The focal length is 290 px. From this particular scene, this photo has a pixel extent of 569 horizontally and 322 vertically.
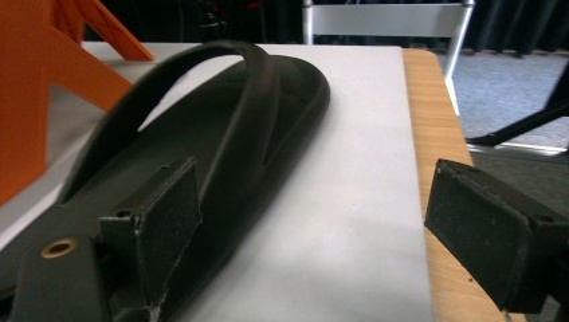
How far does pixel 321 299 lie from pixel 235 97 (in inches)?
6.55

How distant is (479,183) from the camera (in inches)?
3.09

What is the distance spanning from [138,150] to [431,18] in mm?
1612

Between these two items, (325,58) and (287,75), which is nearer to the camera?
(287,75)

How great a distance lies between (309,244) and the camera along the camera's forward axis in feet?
0.492

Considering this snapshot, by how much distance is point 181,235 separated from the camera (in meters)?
0.080

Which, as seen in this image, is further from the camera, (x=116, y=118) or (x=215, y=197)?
(x=116, y=118)

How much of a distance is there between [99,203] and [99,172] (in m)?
0.025

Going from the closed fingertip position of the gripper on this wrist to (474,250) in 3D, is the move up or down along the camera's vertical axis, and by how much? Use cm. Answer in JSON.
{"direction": "down", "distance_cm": 1.7}

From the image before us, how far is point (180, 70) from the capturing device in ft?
0.648

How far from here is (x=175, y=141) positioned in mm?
189

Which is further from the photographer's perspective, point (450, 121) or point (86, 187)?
point (450, 121)

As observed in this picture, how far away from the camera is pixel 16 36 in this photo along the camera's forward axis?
16.3 cm

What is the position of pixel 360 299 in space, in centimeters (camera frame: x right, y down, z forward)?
(3.3, 6.1, 12.7)

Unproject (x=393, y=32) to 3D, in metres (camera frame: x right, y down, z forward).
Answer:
(0.567, -0.660, 1.498)

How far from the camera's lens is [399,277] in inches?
5.28

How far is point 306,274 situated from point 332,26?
5.437 feet

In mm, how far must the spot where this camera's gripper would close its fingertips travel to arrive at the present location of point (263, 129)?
54

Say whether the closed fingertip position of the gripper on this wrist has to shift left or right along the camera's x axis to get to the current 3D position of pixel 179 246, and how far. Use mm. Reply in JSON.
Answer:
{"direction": "left", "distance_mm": 37}

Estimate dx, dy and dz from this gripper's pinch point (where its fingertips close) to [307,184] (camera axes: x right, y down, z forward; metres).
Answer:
(0.006, 0.008, 0.071)

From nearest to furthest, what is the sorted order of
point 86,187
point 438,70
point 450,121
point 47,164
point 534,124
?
point 86,187, point 47,164, point 450,121, point 438,70, point 534,124

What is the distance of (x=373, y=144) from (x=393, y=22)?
1510 millimetres

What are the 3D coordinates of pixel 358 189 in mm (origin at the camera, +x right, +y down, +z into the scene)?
(46, 18, 178)

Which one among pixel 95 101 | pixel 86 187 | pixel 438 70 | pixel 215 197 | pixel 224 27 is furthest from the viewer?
pixel 224 27

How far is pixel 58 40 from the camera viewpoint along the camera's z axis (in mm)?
185

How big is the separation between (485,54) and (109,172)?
2.292m

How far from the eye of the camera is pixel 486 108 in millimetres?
1369
